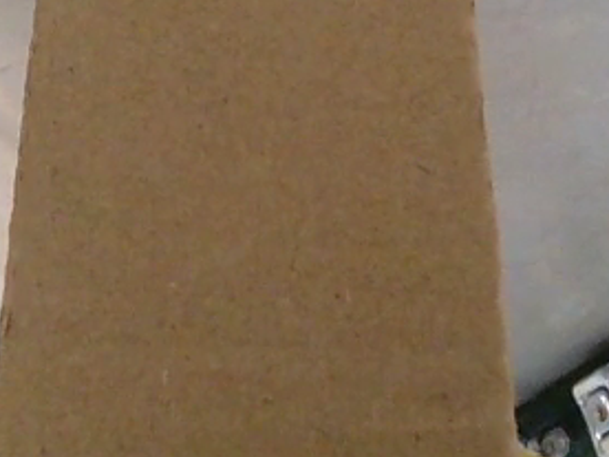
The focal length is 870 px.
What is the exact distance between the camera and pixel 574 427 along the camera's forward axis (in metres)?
0.380

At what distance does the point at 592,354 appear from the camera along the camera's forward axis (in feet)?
1.247

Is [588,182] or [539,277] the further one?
[539,277]

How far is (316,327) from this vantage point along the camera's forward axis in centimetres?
6.8

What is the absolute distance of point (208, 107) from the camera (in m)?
0.073

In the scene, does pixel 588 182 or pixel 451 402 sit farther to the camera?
pixel 588 182

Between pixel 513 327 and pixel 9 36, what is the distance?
9.23 inches

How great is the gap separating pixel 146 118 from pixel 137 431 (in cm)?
2.5

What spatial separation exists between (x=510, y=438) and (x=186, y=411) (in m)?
0.024

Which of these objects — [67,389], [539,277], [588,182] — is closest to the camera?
[67,389]

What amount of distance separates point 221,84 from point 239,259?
1.5 centimetres

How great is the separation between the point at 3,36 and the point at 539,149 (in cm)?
13.5

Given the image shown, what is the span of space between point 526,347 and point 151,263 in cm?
30.8

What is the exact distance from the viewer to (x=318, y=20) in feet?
0.246

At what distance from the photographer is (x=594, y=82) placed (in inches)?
7.95

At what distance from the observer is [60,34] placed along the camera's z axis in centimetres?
7.4

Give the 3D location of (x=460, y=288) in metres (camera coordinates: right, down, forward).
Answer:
(0.012, 0.004, 0.069)

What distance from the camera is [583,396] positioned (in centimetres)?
36.5

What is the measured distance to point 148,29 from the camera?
75 mm

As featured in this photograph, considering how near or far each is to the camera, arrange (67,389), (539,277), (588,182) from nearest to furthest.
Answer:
1. (67,389)
2. (588,182)
3. (539,277)

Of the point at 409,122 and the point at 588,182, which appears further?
the point at 588,182

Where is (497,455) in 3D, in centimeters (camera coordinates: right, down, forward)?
(1.4, 1.7, 6.7)

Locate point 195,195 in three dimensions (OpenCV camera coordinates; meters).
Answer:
(-0.009, -0.003, 0.071)
